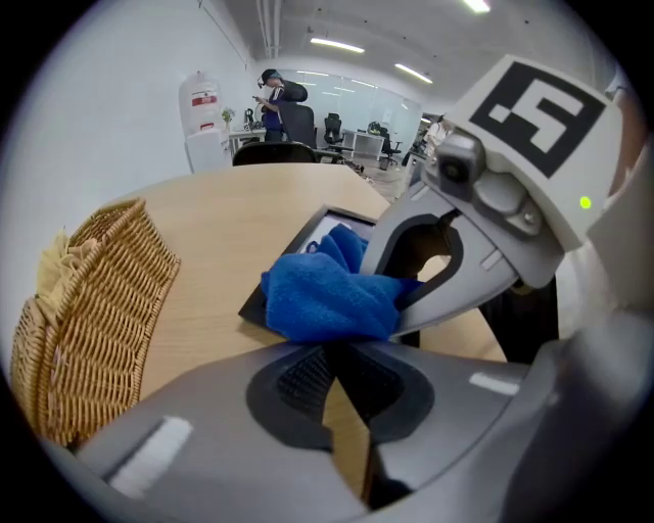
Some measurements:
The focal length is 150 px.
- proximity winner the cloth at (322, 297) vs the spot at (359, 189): The cloth at (322, 297)
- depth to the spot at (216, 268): 154 mm
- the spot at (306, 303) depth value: 75 mm
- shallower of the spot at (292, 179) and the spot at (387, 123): The spot at (292, 179)
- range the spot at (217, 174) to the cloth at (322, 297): 487 mm
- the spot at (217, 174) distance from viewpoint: 345 mm
